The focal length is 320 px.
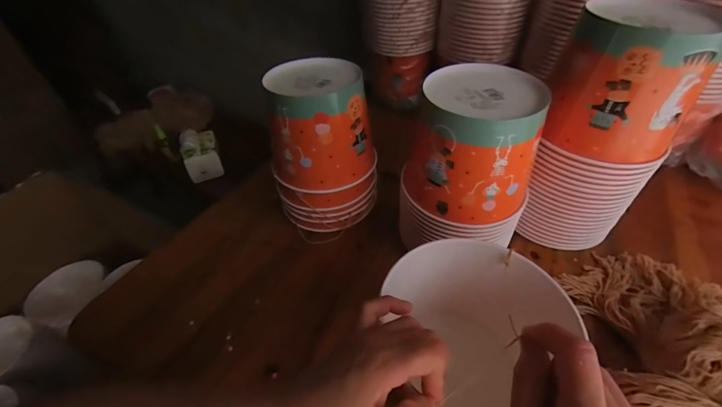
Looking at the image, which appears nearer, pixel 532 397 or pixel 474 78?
pixel 532 397

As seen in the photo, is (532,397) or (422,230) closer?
(532,397)

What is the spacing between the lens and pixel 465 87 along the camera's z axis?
0.37 m

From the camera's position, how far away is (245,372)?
1.233 feet

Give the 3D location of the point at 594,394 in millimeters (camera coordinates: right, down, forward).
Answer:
(126, 103, 173)

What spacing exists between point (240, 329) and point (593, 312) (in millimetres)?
442

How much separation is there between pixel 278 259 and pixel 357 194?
15.3cm

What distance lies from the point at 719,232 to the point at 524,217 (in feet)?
1.02

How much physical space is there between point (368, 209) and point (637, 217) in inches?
16.43

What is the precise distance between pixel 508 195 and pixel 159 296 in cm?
46.6

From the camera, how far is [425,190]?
386mm

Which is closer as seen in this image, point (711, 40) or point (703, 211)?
point (711, 40)

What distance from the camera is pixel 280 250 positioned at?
48.7 cm

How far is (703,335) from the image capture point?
0.32m

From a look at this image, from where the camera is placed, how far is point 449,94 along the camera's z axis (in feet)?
1.18

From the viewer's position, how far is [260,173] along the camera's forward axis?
569 millimetres

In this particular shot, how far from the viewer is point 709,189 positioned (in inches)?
21.87

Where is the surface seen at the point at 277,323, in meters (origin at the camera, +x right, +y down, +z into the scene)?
(-0.108, 0.154, 0.414)

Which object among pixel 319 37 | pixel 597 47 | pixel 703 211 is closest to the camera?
pixel 597 47

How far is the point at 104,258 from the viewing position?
94.0 centimetres

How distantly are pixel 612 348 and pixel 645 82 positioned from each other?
11.70 inches

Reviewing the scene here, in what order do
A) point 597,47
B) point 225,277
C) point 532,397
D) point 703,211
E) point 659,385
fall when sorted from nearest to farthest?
point 532,397 < point 659,385 < point 597,47 < point 225,277 < point 703,211

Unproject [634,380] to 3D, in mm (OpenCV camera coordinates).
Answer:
(259, 167, 304)
